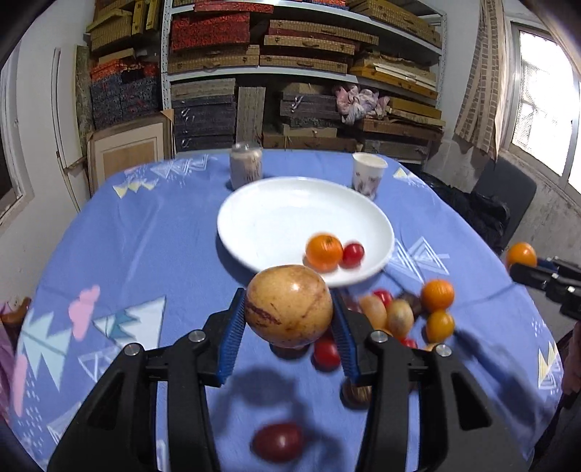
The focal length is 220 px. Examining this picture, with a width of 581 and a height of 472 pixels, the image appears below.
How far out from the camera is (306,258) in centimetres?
29.1

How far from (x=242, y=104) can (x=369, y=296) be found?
132.4 centimetres

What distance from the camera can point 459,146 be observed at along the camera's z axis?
1186 mm

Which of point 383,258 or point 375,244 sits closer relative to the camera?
point 383,258

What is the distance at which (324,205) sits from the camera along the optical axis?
1.299 feet

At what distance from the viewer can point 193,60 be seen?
86.7 centimetres

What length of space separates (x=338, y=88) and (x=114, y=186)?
54.01 inches

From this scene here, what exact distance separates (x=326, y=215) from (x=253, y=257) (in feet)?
0.523

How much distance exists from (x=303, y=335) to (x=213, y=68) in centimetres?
138.1

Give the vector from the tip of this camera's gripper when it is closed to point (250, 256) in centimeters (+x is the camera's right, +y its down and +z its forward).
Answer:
(-4.5, -1.3, 14.6)

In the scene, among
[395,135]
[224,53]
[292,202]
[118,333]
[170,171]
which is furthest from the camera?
[395,135]

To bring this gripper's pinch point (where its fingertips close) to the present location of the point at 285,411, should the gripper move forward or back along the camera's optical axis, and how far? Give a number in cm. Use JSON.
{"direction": "forward", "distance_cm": 2.1}

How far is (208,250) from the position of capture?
300 mm

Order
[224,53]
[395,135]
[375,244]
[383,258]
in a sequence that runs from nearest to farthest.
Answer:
[383,258]
[375,244]
[224,53]
[395,135]

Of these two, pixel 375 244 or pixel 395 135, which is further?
pixel 395 135

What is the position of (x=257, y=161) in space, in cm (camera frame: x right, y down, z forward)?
(-5.6, -14.6, 40.2)

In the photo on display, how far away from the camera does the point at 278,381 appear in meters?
0.174

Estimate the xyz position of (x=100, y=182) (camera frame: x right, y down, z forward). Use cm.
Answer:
(-120.1, -36.5, 103.6)

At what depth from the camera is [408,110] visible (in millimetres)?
1169

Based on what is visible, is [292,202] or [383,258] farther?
[292,202]

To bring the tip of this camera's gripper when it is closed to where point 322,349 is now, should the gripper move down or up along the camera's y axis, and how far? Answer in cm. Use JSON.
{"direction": "down", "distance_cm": 6.3}

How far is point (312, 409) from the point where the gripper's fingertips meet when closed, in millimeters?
119

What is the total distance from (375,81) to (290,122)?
650 mm

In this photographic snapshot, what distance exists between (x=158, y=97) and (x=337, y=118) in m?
1.140

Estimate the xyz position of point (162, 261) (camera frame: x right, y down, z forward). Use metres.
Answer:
(-0.173, 0.031, 0.277)

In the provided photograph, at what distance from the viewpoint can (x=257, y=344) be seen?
20.4cm

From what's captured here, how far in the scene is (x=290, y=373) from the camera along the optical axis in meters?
0.181
